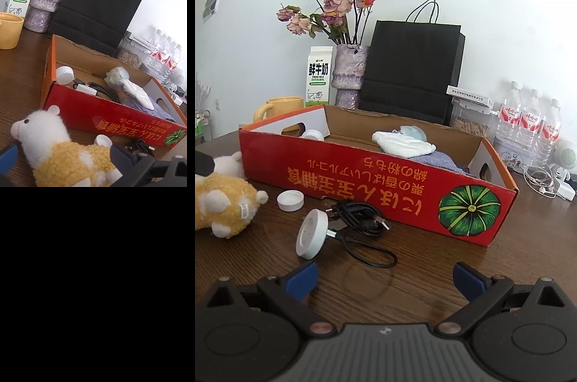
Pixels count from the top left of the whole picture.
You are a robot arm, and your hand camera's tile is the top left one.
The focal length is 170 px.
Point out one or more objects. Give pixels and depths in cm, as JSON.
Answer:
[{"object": "yellow mug", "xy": [3, 31], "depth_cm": 32.4}, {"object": "red cardboard box", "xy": [109, 119], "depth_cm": 25.0}, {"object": "black paper bag", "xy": [98, 6], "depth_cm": 53.2}, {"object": "purple vase", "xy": [45, 0], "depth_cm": 49.6}]

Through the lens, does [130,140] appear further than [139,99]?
No

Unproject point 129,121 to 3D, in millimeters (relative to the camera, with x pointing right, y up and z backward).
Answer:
(60, -45, -262)

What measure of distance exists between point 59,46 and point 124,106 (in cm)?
24.3

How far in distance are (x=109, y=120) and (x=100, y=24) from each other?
42.5cm

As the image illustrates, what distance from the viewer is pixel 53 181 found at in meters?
0.125

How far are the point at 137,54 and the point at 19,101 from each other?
0.502m

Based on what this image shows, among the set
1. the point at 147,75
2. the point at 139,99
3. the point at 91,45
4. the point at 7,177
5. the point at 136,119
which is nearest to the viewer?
the point at 7,177

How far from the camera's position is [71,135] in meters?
0.242

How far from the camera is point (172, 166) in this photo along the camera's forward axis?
0.262 ft

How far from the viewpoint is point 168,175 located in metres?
0.072

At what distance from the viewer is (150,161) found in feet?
0.290

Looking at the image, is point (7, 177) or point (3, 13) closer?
point (7, 177)

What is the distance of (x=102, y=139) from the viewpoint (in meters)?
0.253

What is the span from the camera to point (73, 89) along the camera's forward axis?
0.206 meters

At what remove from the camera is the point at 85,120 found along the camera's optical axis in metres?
0.242

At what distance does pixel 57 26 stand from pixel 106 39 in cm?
18.7

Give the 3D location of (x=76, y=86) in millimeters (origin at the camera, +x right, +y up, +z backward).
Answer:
(-34, 13, -333)
